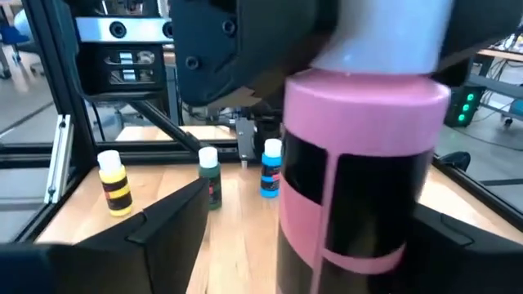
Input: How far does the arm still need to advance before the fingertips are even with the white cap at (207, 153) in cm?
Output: The white cap at (207, 153): 26.5 cm.
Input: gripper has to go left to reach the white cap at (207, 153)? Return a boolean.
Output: true
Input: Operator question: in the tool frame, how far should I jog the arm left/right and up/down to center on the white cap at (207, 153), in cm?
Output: In the tool frame, pointing the fingers straight at the white cap at (207, 153) calls for a shift of 8.8 cm left and 9.4 cm down.
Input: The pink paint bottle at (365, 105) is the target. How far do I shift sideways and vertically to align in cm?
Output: Move the gripper 0.8 cm right and 4.6 cm up.
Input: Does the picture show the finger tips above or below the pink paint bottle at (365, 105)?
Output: In the picture, the finger tips are below the pink paint bottle at (365, 105).
